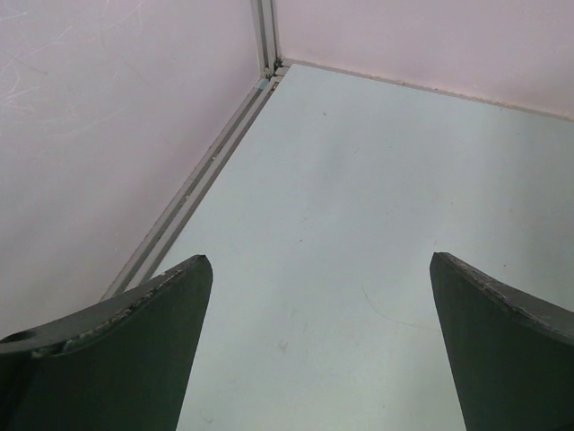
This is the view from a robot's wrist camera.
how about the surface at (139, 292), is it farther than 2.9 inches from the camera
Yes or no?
Yes
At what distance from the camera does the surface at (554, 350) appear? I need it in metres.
Roughly 0.066 metres
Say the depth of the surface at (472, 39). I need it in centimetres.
Roughly 54.8 centimetres
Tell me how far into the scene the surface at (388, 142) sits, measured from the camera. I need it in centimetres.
Roughly 55.2 centimetres
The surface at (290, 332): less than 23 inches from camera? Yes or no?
Yes
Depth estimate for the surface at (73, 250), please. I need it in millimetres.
Roughly 436 millimetres
